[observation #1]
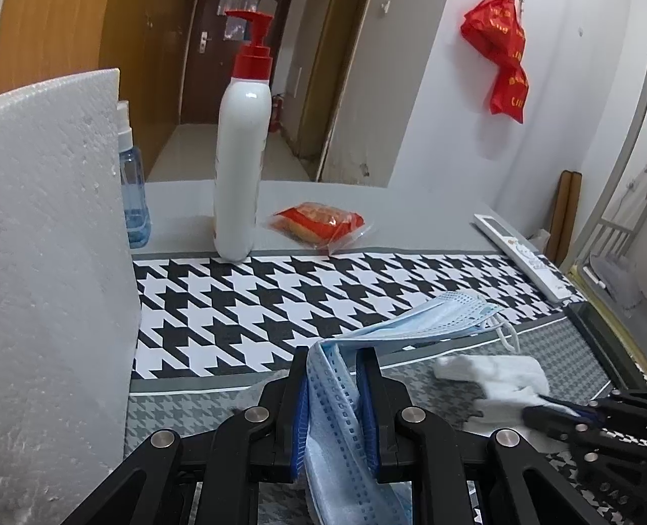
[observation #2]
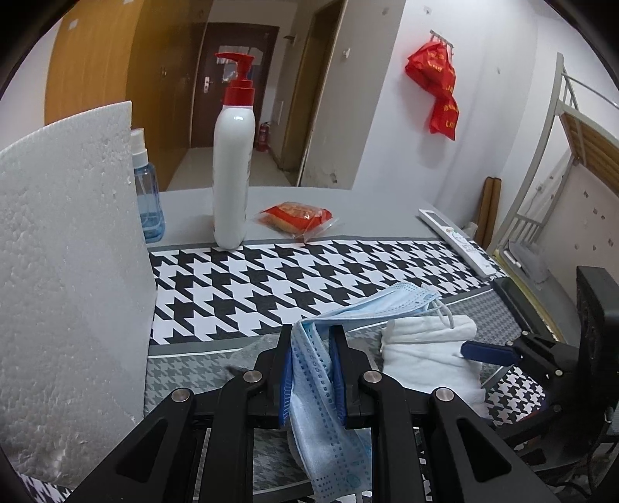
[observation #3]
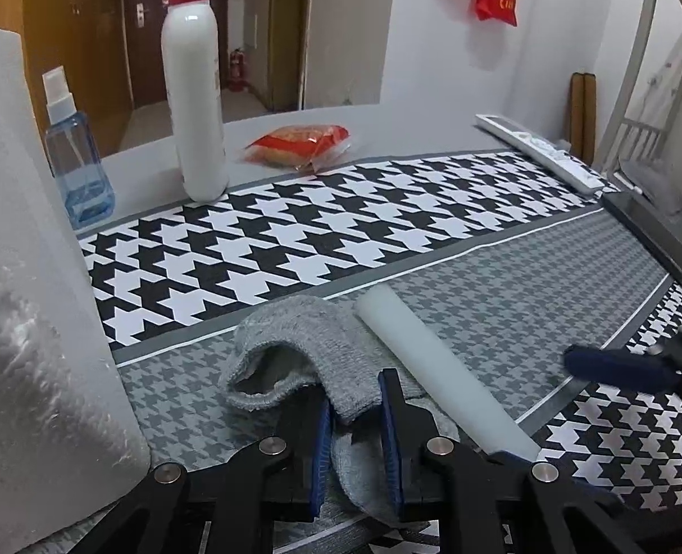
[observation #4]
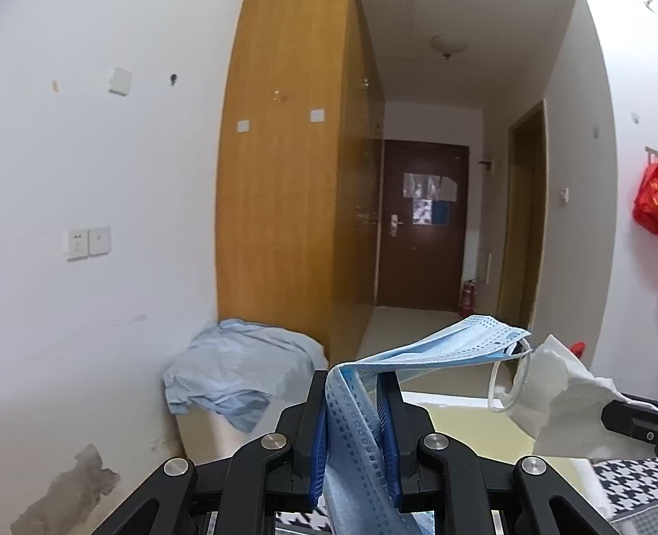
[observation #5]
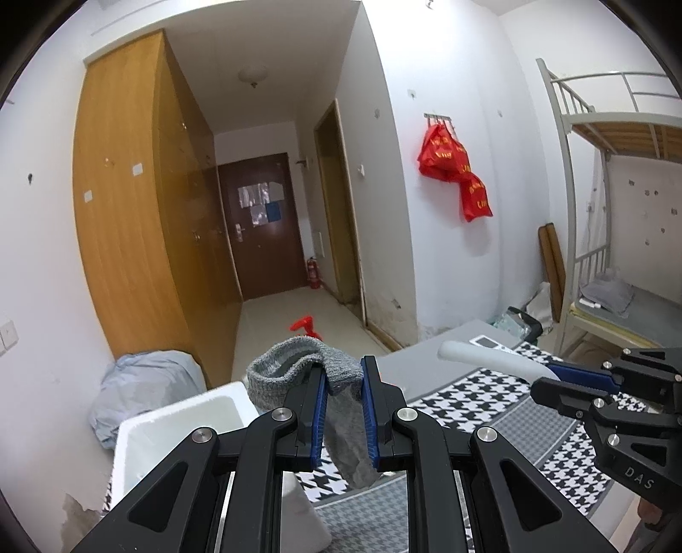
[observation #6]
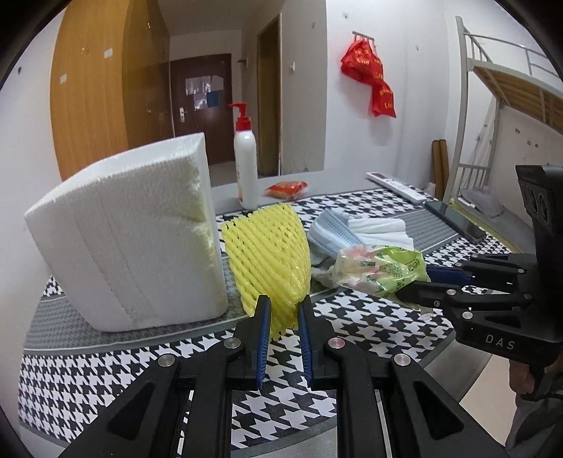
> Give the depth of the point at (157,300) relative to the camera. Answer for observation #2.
about 17.7 centimetres
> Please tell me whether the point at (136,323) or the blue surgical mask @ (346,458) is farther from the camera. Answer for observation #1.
the point at (136,323)
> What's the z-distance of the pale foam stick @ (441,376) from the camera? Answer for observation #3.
about 13.6 centimetres
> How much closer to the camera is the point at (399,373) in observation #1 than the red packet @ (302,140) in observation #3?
7.3 centimetres
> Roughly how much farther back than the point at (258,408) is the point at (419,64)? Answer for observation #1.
about 98.1 centimetres
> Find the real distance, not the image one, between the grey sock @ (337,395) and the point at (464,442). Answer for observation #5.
about 5.8 centimetres
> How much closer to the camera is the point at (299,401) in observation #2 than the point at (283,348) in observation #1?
10.6 centimetres
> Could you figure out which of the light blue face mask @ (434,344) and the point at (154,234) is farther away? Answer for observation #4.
the point at (154,234)
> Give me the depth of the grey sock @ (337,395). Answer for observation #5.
about 10.8 centimetres
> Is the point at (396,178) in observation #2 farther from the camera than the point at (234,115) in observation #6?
no
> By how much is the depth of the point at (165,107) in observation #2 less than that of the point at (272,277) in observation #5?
243.4 centimetres
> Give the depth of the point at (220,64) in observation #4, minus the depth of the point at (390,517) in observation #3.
120.6 centimetres
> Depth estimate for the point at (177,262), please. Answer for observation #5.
about 123.9 centimetres
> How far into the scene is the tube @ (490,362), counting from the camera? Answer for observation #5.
about 14.2 centimetres
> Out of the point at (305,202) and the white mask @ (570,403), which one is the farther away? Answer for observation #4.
the point at (305,202)
